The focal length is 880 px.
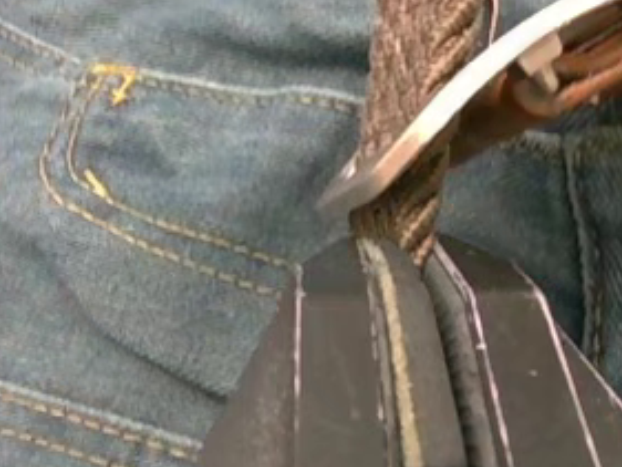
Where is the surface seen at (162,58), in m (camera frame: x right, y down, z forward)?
(-0.037, -0.044, 0.220)

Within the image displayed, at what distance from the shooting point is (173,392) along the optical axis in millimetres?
168

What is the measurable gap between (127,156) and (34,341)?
4.8cm

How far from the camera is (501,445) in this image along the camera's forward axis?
0.202 feet

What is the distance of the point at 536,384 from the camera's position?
6.6 centimetres

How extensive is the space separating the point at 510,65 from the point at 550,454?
0.134ft

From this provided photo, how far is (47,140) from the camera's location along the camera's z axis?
0.711 ft

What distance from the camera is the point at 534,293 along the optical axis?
75mm

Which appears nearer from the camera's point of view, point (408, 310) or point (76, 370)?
point (408, 310)

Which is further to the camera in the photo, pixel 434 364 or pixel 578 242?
pixel 578 242

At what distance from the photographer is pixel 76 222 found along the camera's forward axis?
19.6cm

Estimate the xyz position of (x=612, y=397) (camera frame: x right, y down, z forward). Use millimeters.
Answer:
(23, 13, 66)

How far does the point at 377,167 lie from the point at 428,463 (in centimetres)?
3.8

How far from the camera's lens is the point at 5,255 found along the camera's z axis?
0.662ft

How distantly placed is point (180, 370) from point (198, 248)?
0.03m

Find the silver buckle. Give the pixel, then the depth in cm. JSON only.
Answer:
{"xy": [450, 107], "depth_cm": 8.7}

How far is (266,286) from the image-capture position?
169 millimetres

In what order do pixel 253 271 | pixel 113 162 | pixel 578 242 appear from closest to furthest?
1. pixel 578 242
2. pixel 253 271
3. pixel 113 162
